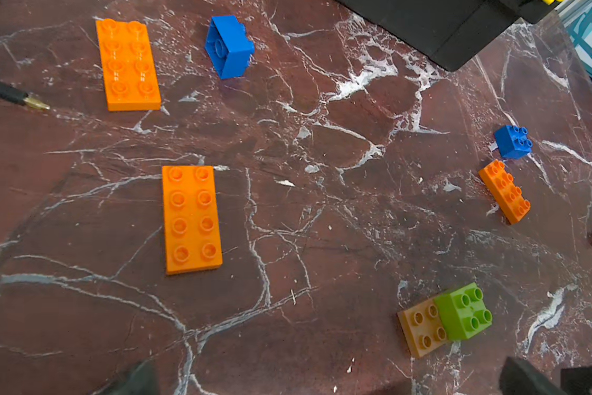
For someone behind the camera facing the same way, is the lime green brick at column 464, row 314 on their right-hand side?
yes
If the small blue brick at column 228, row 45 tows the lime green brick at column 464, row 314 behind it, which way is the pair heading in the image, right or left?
left
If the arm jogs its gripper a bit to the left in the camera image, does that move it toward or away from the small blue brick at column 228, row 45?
toward
